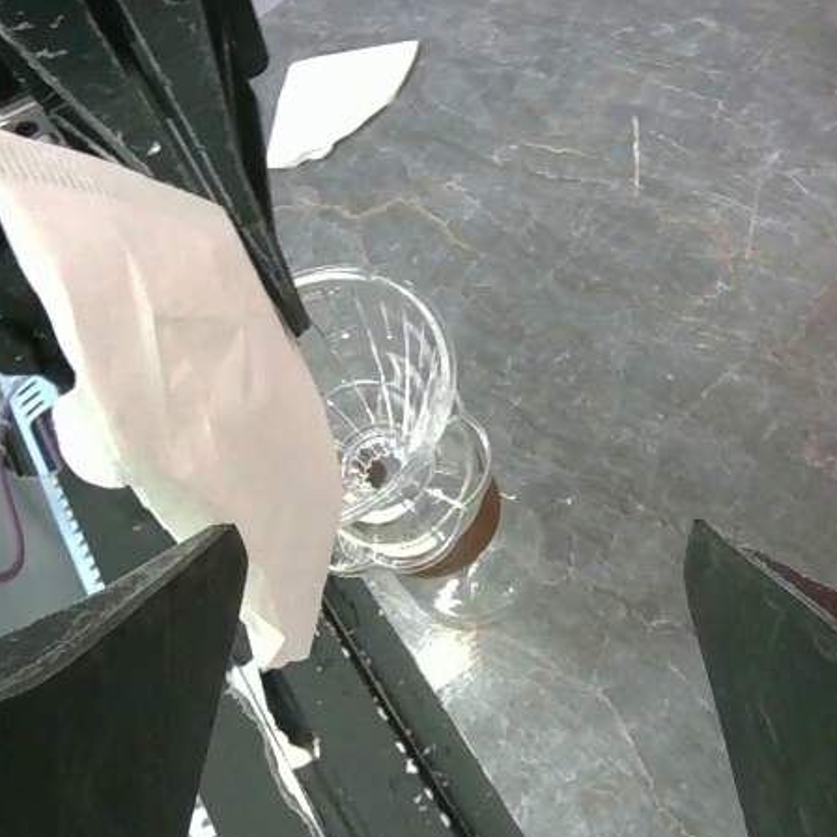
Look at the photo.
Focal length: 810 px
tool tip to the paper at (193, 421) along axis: 22 mm
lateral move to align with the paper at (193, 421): left: 52 mm
